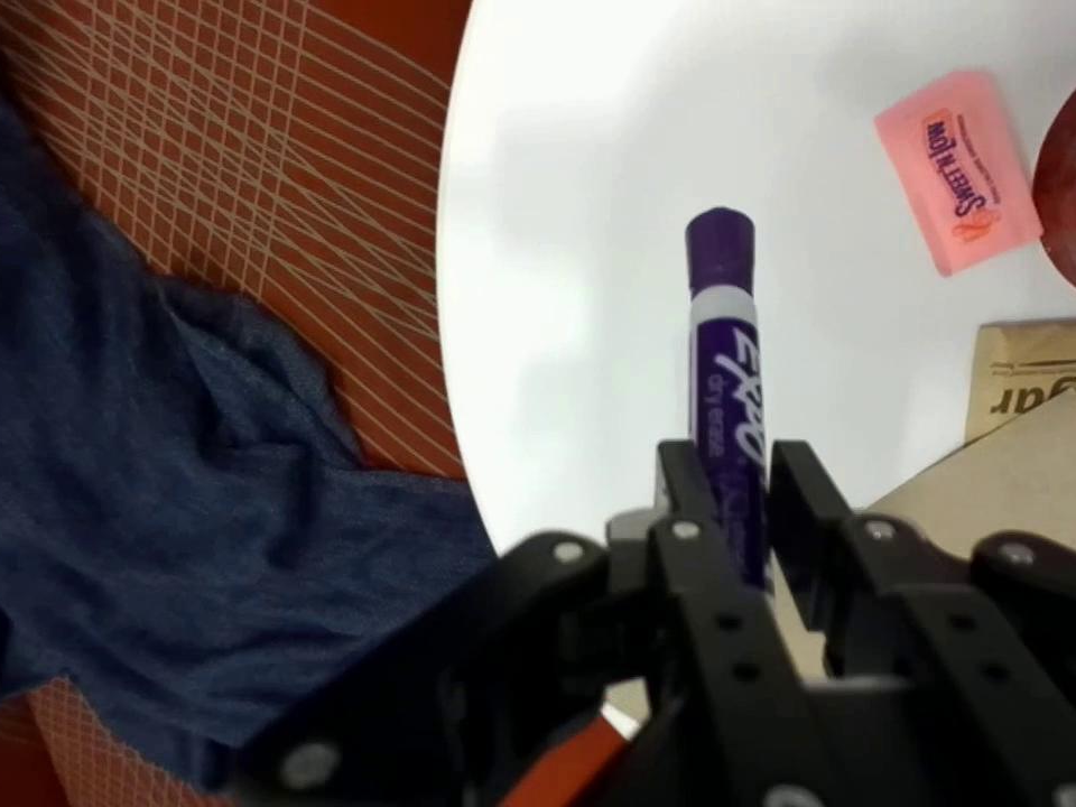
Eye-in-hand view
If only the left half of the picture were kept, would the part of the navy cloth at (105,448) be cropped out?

No

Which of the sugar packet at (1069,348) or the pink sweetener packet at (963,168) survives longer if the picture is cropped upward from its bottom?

The pink sweetener packet

